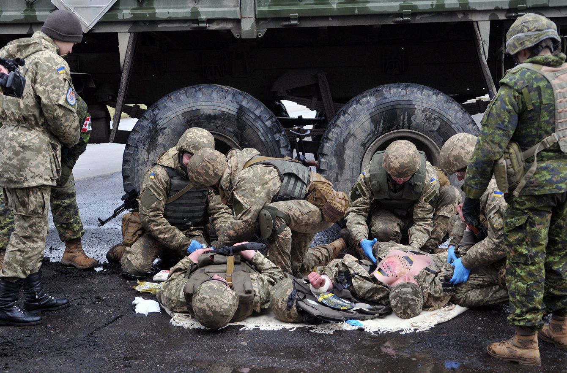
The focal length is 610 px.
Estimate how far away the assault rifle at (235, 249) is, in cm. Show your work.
Edge pixels: (213, 253), (264, 243)
Physical size ≈ 34.9 cm
Size in the image = √((264 - 213)² + (253 - 243)²) = 52 px
Distance from the camera = focal length · physical size / size in the image = 610 · 34.9 / 52 = 409.4 cm
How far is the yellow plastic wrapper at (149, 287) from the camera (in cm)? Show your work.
Edge pixels: (133, 285), (159, 289)
Physical size ≈ 18.9 cm
Size in the image = √((159 - 133)² + (289 - 285)²) = 26 px
Distance from the camera = focal length · physical size / size in the image = 610 · 18.9 / 26 = 443.4 cm
